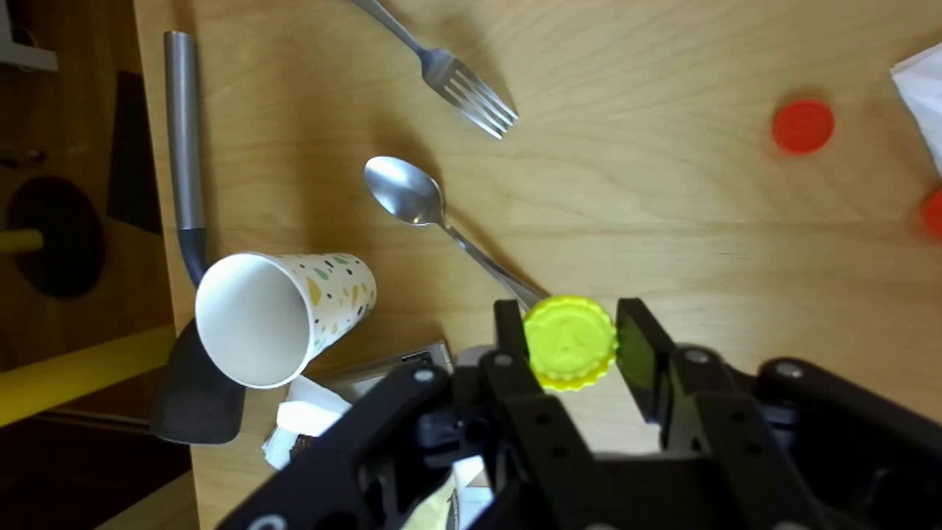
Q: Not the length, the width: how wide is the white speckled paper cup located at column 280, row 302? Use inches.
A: 4.2 inches.
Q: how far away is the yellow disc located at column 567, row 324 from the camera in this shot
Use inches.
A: 6.5 inches.
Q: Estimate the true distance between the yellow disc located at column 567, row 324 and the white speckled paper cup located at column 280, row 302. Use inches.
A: 12.2 inches.
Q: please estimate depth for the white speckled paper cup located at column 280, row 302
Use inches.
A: 16.4 inches.
